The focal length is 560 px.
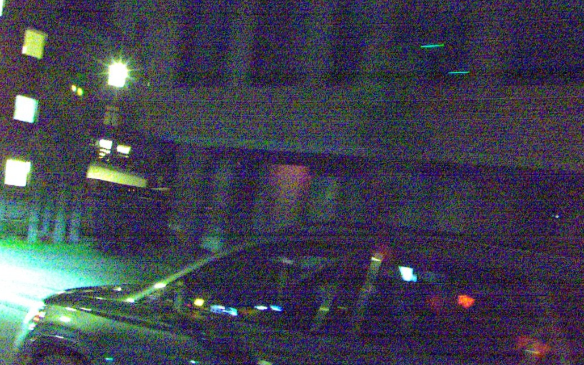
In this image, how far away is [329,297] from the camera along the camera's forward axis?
3.31 metres

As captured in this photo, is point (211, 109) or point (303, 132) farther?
point (211, 109)

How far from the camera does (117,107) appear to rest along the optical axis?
45.3 meters

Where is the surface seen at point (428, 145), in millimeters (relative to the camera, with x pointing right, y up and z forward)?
(2490, 648, 10345)

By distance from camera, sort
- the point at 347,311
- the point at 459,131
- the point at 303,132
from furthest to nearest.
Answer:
1. the point at 303,132
2. the point at 459,131
3. the point at 347,311

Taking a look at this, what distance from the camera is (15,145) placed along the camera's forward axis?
27402mm

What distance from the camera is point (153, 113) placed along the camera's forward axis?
17393mm

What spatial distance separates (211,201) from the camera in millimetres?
18556

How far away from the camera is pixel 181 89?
55.3ft

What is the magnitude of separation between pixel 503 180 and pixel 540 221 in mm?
1258

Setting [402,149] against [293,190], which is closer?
[402,149]

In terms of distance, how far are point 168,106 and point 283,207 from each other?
452 centimetres

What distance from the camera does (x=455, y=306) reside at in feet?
9.97

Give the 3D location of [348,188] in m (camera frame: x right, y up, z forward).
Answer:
(1.61, -0.18, 15.93)

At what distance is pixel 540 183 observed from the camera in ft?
42.6

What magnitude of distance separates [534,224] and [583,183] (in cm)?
131

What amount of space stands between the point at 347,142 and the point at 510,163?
3729mm

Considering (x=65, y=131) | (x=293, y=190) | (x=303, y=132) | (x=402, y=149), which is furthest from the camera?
(x=293, y=190)

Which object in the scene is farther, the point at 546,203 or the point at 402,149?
the point at 546,203

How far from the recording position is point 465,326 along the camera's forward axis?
10.3 feet

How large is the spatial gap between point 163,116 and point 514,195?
10160 mm

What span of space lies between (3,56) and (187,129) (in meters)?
15.4

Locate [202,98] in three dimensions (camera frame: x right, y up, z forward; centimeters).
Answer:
(-257, 229, 1630)
